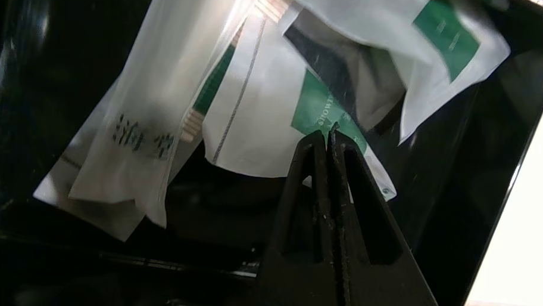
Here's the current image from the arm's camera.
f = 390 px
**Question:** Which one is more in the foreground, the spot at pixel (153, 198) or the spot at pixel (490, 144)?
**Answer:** The spot at pixel (153, 198).

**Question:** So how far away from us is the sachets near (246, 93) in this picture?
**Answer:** 15 cm.

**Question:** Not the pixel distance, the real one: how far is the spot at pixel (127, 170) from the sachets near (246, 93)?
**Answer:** 5 cm.

